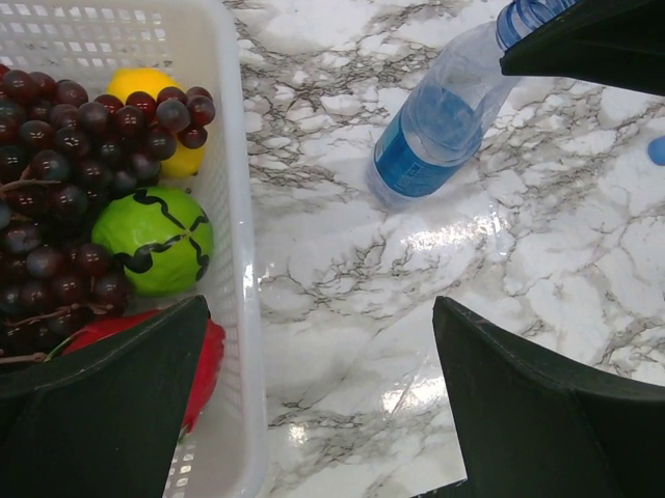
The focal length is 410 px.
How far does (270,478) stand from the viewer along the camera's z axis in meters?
0.33

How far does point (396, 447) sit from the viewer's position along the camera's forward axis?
35.5 cm

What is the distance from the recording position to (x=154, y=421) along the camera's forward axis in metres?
0.11

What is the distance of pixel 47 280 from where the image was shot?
24.3 centimetres

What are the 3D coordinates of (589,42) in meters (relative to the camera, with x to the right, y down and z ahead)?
(0.107, -0.089, 0.168)

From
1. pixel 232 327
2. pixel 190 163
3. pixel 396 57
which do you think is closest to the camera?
pixel 232 327

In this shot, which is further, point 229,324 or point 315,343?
point 315,343

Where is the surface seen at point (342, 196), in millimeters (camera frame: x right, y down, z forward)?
(7, -54, 384)

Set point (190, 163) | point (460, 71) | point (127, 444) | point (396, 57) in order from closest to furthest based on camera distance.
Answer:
point (127, 444), point (460, 71), point (190, 163), point (396, 57)

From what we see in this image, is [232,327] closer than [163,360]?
No

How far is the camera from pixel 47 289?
0.24 m

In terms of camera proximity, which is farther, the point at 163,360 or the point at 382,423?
the point at 382,423

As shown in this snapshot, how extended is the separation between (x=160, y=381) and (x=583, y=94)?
1.721 feet

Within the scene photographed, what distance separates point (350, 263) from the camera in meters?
0.37

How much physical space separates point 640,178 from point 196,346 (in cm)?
51.3

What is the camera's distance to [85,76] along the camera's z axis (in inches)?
12.62

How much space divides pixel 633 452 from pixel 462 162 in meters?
0.25

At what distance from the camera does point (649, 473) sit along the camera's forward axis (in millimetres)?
55

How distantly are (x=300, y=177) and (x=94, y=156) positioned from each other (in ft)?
0.57

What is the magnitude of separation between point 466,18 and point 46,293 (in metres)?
0.47

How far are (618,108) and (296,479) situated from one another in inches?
20.53

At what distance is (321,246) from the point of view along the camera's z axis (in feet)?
1.22

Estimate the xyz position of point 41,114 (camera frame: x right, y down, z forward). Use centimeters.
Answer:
(-21.1, -10.0, 28.8)
